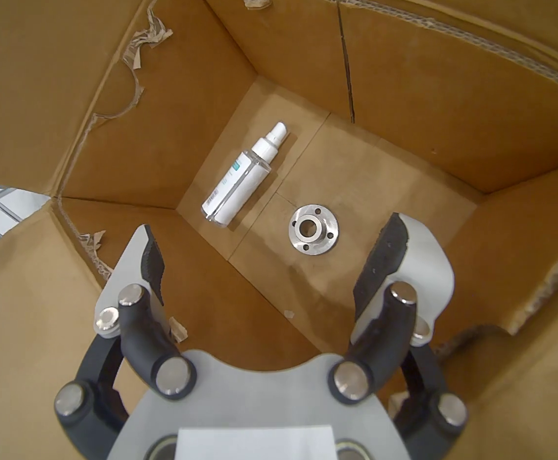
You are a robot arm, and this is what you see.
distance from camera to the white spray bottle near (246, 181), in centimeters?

The distance between the lens and the white spray bottle near (246, 181) is 25.7 centimeters.

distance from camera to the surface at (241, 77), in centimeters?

The distance between the lens and the surface at (241, 77) is 27.5 centimeters.

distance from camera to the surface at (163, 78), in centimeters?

The distance between the lens and the surface at (163, 78) is 20.7 centimeters.

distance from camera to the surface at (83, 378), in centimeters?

The distance between the lens and the surface at (83, 378) is 6.7 centimeters.

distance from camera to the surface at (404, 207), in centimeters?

The distance between the lens and the surface at (404, 207) is 23.3 centimeters.

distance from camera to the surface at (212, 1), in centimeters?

The distance between the lens and the surface at (212, 1) is 18.1 centimeters.

